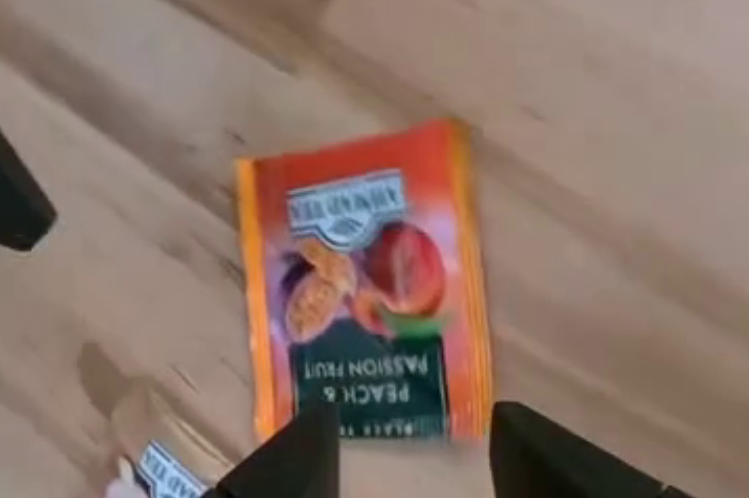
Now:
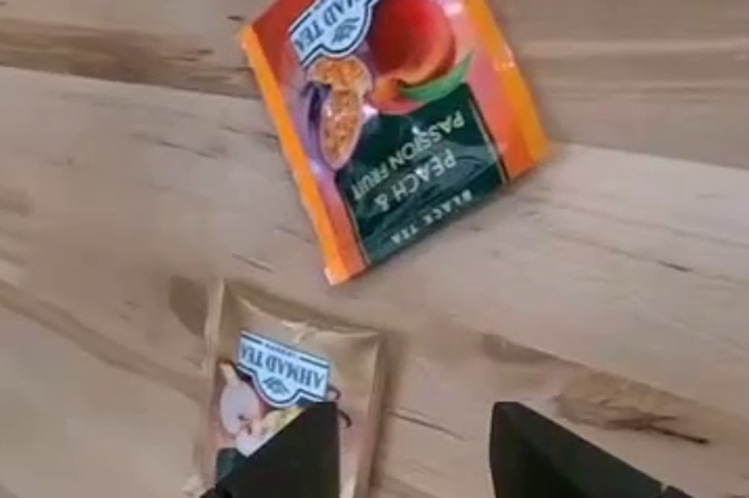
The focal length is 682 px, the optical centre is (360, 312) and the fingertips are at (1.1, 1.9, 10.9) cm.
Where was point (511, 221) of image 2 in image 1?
[439, 462]
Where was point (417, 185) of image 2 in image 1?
[367, 399]
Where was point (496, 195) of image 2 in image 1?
[434, 440]
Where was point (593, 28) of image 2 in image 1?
[559, 347]
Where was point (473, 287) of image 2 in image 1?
[388, 497]
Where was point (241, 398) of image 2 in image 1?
out of view
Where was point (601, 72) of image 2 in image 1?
[553, 385]
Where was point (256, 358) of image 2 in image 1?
[159, 471]
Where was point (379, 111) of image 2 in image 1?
[353, 317]
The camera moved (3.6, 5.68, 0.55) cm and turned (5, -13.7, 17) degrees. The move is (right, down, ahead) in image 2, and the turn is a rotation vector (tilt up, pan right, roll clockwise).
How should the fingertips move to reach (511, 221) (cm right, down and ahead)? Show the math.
In image 1: (439, 462)
Lens distortion: small
Without the rotation = (439, 462) rotated by (-5, 13.7, -17) degrees = (669, 479)
Disparity in y = 479 - 221 = 258 px
Pixels from centre = 479 - 312 = 167 px
Depth = (focal length * move down - pixels from centre * move ahead) / disparity = (682 * 5.68 - 167 * 0.55) / 258 = (3873.76 - 91.85) / 258 = 3781.91 / 258 = 14.7 cm
Right of the camera = (x - centre x) * depth / focal length = (511 - 360) * 14.7 / 682 = 3.3 cm
Down from the camera = (y - centre y) * depth / focal length = (221 - 312) * 14.7 / 682 = -2.0 cm
From the fingertips = (right, down, depth) - fingertips = (3.3, -2.0, 14.7) - (1.1, 1.9, 10.9) = (2.2, -3.9, 3.8) cm
Would the fingertips close on that exact spot? no
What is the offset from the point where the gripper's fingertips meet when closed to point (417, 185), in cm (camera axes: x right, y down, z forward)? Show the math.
In image 1: (367, 399)
Lens distortion: small
Without the rotation = (367, 399) rotated by (-5, 13.7, -17) degrees = (569, 433)
Disparity in y = 433 - 185 = 248 px
Pixels from centre = 433 - 312 = 121 px
Depth = (focal length * move down - pixels from centre * move ahead) / disparity = (682 * 5.68 - 121 * 0.55) / 248 = (3873.76 - 66.55) / 248 = 3807.21 / 248 = 15.4 cm
Right of the camera = (x - centre x) * depth / focal length = (417 - 360) * 15.4 / 682 = 1.3 cm
Down from the camera = (y - centre y) * depth / focal length = (185 - 312) * 15.4 / 682 = -2.9 cm
From the fingertips = (right, down, depth) - fingertips = (1.3, -2.9, 15.4) - (1.1, 1.9, 10.9) = (0.2, -4.8, 4.5) cm
Would the fingertips close on that exact spot? no
